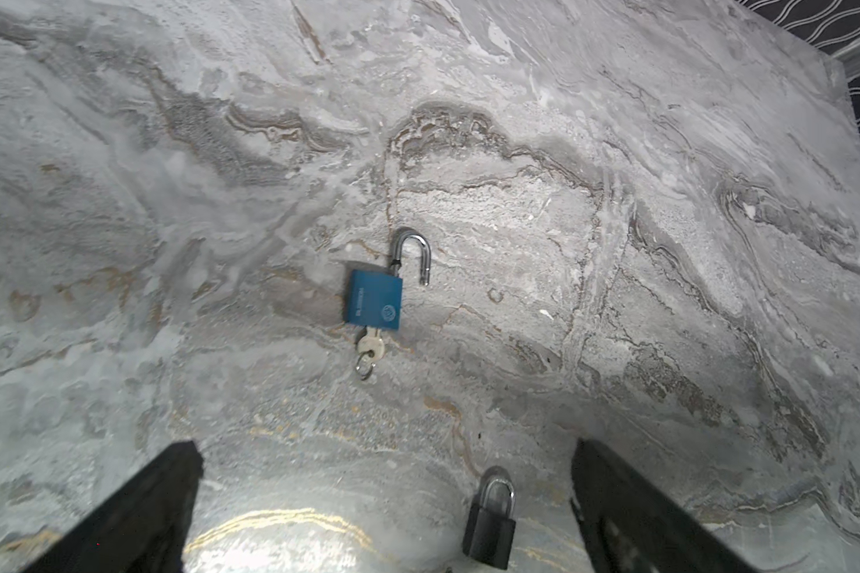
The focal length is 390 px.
The black padlock at pixel [488, 534]: how far in front of the fingers, along the direction the hand points? 3.5in
What planar move lines the claw up with the black padlock at pixel [488, 534], no forward motion? right 2.7in and down 7.4in
Forward gap along the gripper's pointing direction between gripper tips and the blue square-bodied padlock at pixel [376, 289]? 6.5in
What left-right shift would put the TCP in line with the blue square-bodied padlock at pixel [376, 289]? left 0.2in
